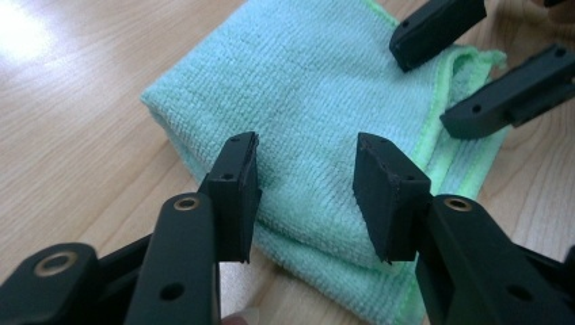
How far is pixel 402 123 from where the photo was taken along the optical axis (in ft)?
0.38

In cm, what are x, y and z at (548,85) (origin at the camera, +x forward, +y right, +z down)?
(9.5, 8.5, -2.5)

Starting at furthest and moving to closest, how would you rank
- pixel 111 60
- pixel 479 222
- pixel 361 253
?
pixel 111 60
pixel 361 253
pixel 479 222

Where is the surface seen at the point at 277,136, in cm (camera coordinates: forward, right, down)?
(10.4, -0.4, -0.9)

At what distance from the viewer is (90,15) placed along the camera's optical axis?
18.8 cm

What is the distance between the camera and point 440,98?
11.9 cm

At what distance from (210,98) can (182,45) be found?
0.09 meters

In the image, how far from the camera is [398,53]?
5.20 inches

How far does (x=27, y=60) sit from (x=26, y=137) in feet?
0.19

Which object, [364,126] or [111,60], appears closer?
[364,126]

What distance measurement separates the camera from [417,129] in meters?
0.11

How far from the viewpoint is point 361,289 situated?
87 millimetres

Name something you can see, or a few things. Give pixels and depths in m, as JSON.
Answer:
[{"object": "folded green cloth", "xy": [319, 102], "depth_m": 0.112}]

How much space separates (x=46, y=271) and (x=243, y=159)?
0.156ft

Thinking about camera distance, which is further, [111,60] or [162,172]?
[111,60]

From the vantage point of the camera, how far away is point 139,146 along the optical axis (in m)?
0.14

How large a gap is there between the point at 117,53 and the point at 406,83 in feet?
0.52

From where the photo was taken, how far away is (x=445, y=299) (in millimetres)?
61
